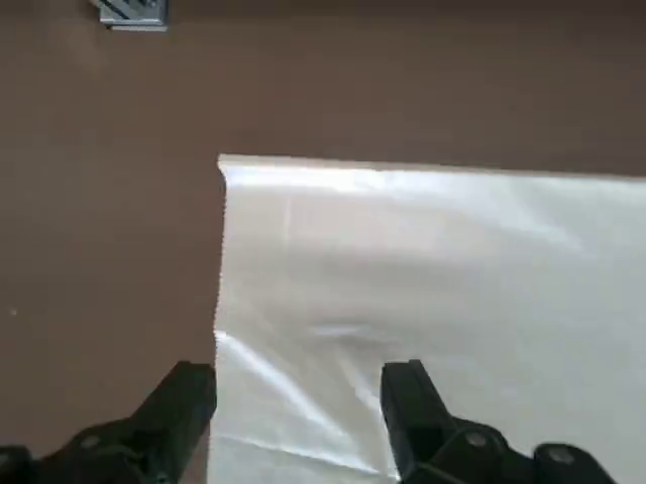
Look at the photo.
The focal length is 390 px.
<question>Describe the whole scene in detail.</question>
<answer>A shiny, whitish sheet with creases lies on a plain brown surface, extending out of view on the right and at the bottom. Two black gripper fingers reach in from the bottom of the view, one at the left and one over the sheet. Part of a grey object shows at the top left.</answer>
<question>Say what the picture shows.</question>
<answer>The picture shows a black gripper above a creased, shiny pale sheet on a brown surface.</answer>
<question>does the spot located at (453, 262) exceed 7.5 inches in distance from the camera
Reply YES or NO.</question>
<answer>YES</answer>
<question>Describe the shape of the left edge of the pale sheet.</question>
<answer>It is roughly straight with fine, jagged teeth along it.</answer>
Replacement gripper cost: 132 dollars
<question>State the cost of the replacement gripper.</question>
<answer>132 dollars</answer>
